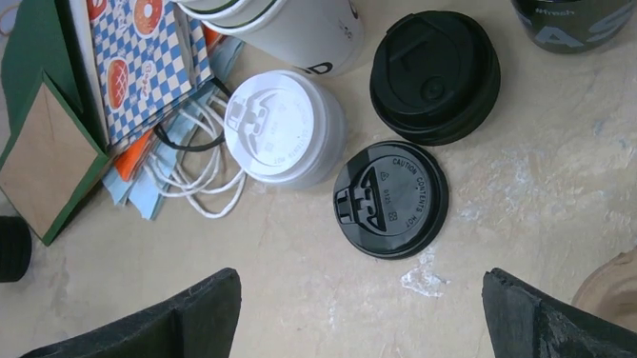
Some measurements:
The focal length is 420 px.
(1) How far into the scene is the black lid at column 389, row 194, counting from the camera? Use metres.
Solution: 0.303 m
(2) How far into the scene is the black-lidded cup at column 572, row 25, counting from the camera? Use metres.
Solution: 0.217 m
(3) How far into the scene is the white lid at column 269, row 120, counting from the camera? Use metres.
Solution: 0.318 m
